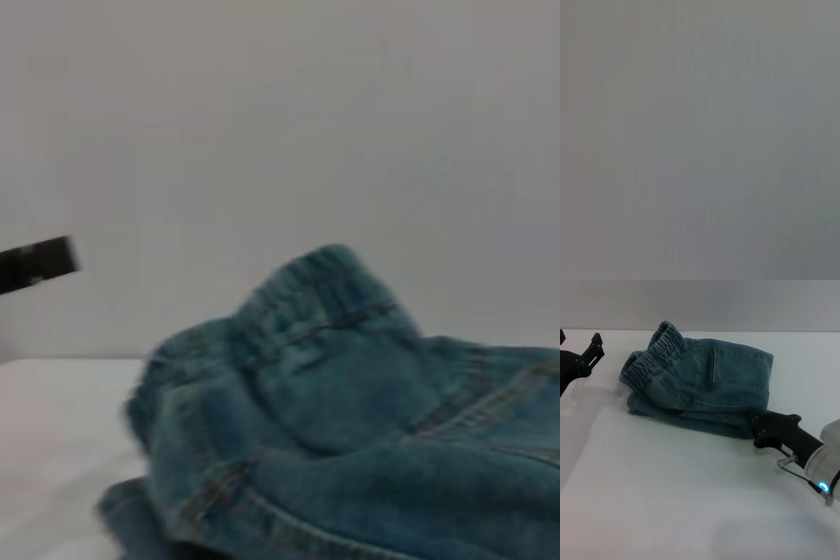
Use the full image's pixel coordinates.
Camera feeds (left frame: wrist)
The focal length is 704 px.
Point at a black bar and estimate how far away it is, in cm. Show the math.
Pixel: (33, 266)
Edge pixels: (24, 246), (35, 283)
Span in pixels = sqrt((35 - 24)^2 + (283 - 246)^2) = 39 px
True span ≈ 1.7 cm
Depth = focal length * true span / span in pixels = 704 * 1.7 / 39 = 30.7 cm
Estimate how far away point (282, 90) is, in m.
0.473
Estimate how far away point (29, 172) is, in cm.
62.9
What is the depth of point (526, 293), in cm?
43.7
